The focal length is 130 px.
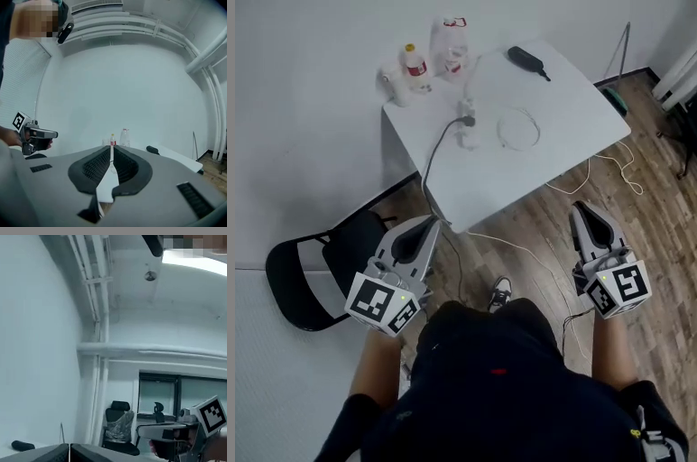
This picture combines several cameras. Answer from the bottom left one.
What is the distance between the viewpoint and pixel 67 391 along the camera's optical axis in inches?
65.86

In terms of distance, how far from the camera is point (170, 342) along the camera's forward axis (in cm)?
264.7

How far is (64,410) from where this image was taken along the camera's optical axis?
155.9 centimetres

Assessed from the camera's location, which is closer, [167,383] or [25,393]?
[25,393]

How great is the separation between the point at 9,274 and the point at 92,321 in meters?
2.090

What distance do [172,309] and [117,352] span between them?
169.3 cm

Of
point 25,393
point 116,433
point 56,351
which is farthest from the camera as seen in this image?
point 116,433

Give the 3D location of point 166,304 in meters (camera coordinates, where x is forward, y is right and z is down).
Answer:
(3.037, 1.200, -1.002)

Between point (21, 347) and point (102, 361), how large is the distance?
1804 millimetres

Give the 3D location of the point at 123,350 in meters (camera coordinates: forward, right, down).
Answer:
(2.240, 0.170, 0.027)

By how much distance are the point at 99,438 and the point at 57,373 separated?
143.5 cm

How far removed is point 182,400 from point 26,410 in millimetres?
2918

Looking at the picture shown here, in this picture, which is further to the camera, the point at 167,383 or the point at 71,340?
the point at 167,383

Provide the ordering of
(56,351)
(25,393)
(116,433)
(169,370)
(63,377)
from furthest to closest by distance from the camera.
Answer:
(169,370)
(116,433)
(63,377)
(56,351)
(25,393)

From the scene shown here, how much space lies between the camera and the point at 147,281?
8.383 ft

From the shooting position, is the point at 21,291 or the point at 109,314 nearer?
the point at 21,291

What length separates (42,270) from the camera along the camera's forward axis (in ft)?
3.654

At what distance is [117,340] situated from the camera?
257.8cm

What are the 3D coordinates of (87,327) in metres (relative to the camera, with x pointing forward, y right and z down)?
(2.690, -0.508, -0.450)

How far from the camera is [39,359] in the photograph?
1.016 m

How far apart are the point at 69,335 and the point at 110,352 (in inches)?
31.20

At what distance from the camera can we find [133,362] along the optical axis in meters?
2.633

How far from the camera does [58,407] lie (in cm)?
137.3
